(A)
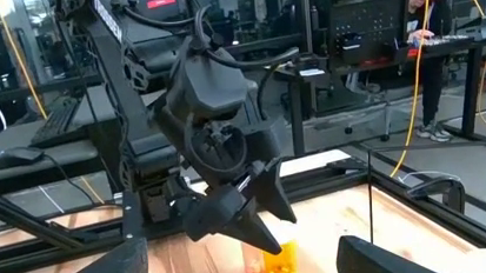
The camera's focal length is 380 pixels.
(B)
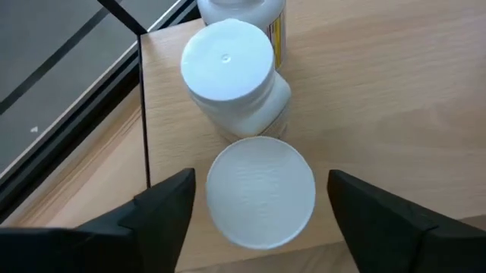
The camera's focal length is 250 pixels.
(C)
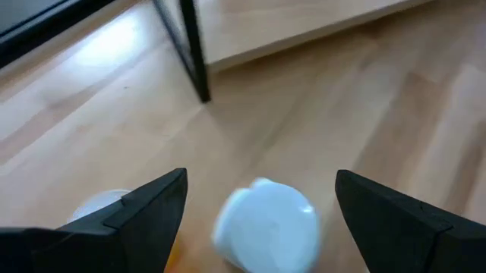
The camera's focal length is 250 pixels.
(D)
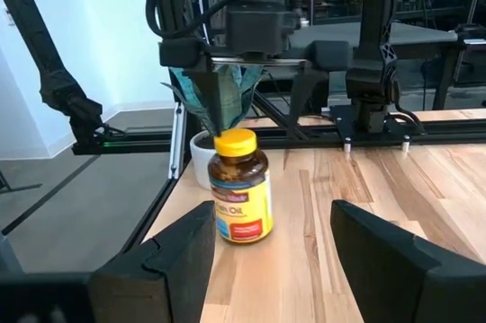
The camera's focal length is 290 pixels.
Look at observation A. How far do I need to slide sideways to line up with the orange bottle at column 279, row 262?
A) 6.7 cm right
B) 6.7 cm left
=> A)
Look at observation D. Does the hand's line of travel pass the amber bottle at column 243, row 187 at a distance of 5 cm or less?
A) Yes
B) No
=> B)
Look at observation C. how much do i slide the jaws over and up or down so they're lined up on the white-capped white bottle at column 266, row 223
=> 0.1 cm left and 1.5 cm down
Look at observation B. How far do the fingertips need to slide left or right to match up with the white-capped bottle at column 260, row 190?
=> 0.4 cm left
